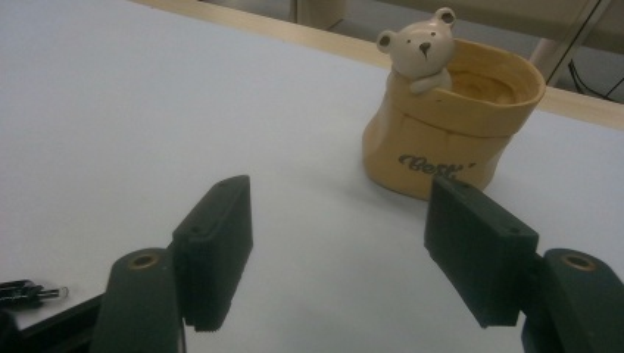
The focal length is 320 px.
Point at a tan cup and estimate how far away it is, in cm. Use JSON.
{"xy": [439, 133], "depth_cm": 16.6}
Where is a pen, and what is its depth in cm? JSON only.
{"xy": [22, 294], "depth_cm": 14.8}
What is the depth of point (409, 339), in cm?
14.9
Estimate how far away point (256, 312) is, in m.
0.15
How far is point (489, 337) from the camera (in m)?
0.15
